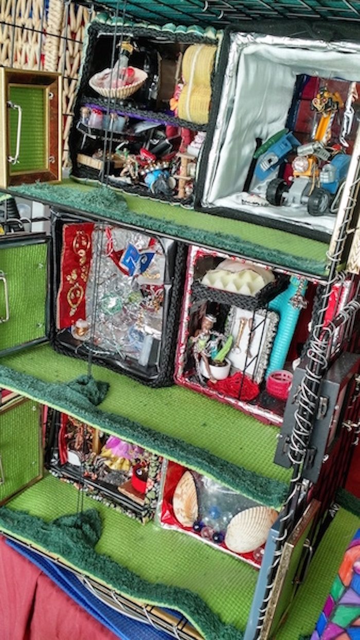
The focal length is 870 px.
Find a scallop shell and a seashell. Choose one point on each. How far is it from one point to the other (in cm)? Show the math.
Scallop shell: at (249, 529), depth ≈ 110.2 cm
Seashell: at (186, 500), depth ≈ 117.2 cm
Gap across the image ≈ 8.3 cm
Depth gap = 117.2 - 110.2 = 7.0 cm
Total distance = √(gap across the image² + depth gap²) = √(8.3² + 7.0²) = 10.9 cm
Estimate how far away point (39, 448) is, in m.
1.293
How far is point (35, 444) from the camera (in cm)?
128.3
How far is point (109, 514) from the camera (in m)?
1.235
